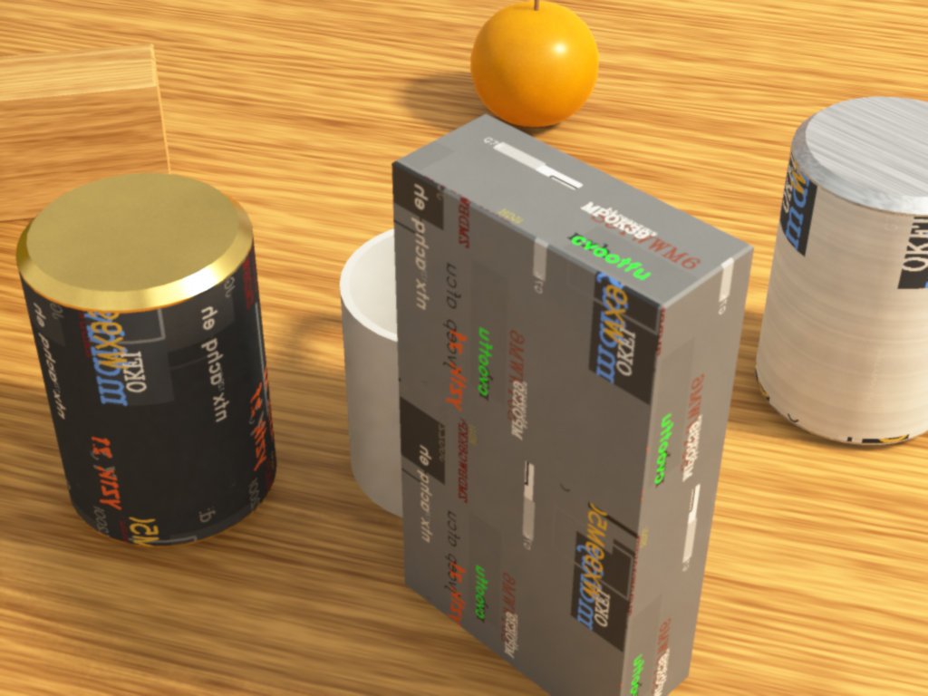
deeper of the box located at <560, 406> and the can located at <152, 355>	the can
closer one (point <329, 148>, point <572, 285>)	point <572, 285>
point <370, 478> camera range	52.7 centimeters
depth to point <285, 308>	62.0 centimeters
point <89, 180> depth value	66.3 centimeters
